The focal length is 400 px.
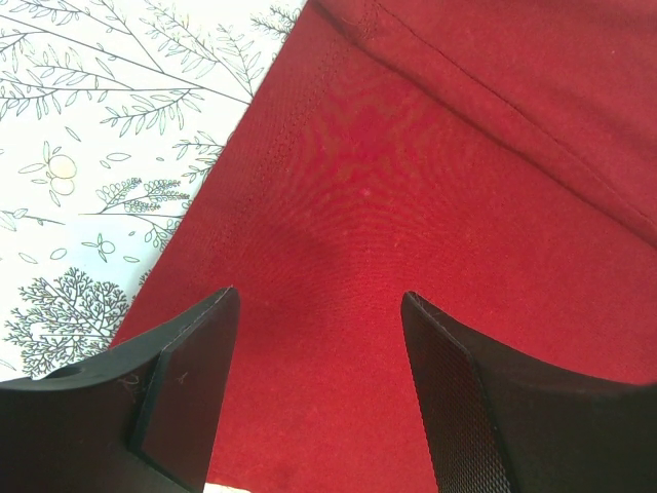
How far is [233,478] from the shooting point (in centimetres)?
22.5

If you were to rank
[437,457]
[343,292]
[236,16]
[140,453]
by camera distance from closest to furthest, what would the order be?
1. [140,453]
2. [437,457]
3. [236,16]
4. [343,292]

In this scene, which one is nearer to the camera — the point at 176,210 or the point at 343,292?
the point at 176,210

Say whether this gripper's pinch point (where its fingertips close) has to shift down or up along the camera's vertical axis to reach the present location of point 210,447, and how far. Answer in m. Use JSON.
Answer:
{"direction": "down", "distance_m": 0.040}

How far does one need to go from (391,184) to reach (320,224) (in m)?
0.038

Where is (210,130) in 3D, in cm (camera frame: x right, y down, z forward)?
(-4.6, -5.0, 16.7)

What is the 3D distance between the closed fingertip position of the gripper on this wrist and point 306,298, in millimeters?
50

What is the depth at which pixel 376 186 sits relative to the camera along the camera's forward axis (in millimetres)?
188

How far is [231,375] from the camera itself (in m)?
0.205

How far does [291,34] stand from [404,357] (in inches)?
6.64

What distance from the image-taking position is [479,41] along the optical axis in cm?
17.4

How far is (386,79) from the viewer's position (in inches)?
6.84

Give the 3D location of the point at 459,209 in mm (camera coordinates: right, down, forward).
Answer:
(69, -20, 200)

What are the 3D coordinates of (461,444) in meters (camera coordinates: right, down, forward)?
(0.030, 0.041, 0.084)

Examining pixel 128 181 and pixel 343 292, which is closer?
pixel 128 181

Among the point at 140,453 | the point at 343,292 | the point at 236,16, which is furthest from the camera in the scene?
the point at 343,292

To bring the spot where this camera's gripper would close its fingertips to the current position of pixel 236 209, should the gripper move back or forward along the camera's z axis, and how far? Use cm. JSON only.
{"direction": "forward", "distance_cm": 3.0}

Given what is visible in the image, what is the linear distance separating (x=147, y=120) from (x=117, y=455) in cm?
13.4

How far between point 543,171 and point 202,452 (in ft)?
0.643

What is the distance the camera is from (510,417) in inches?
2.46

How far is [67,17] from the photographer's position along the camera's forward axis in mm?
146

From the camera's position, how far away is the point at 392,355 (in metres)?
0.219

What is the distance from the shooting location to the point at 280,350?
0.674ft

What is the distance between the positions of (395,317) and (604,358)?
14.8 cm

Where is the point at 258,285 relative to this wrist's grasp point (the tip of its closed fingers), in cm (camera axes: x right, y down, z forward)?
(-2.8, -0.1, 4.3)

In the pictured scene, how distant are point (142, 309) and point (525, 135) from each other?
0.651 feet

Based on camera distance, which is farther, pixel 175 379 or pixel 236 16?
pixel 236 16
